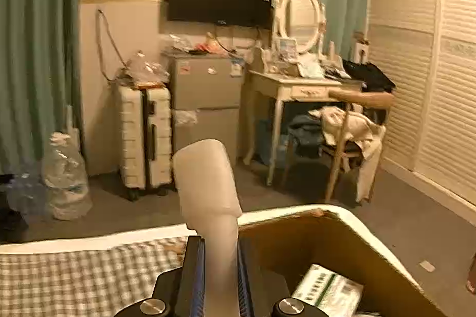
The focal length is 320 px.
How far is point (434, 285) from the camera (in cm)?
116.0
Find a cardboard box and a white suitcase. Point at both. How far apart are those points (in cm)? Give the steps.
Cardboard box: pixel (288, 244), depth ≈ 42.1 cm
White suitcase: pixel (143, 109), depth ≈ 158.9 cm
Gap across the image ≈ 62.7 cm
Depth gap = 158.9 − 42.1 = 116.8 cm
Total distance = √(gap across the image² + depth gap²) = √(62.7² + 116.8²) = 132.6 cm
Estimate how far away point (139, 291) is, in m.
0.439
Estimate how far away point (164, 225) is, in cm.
156.9
